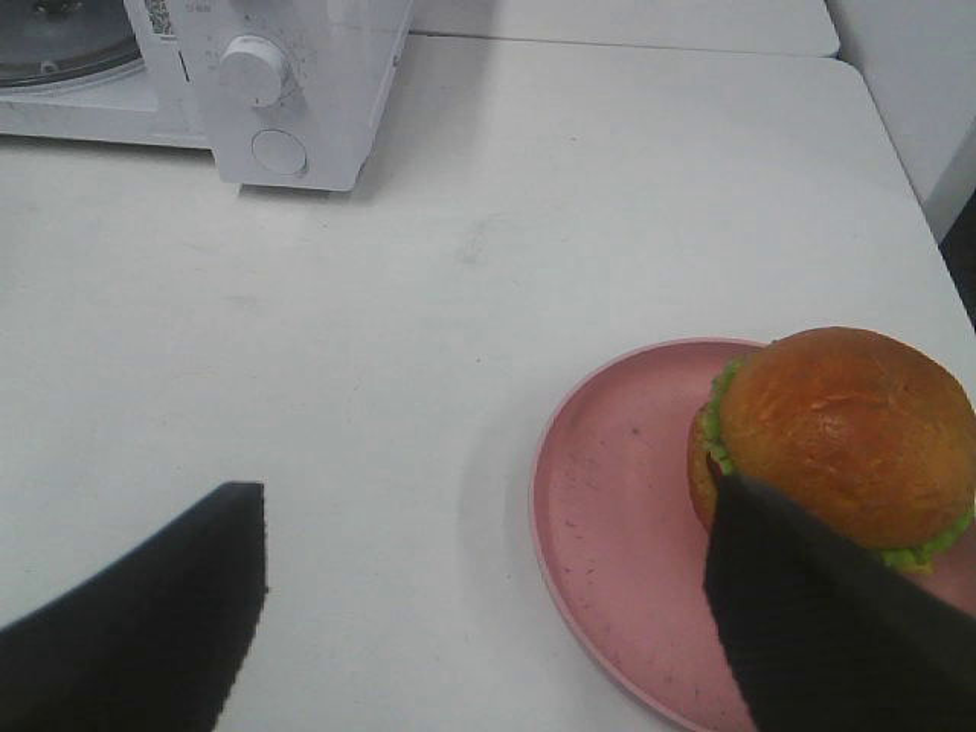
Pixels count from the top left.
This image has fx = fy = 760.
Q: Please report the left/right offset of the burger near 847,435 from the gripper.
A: right 14.1 centimetres
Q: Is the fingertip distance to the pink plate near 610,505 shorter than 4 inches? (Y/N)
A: N
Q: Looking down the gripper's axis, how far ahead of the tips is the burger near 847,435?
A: approximately 15.8 centimetres
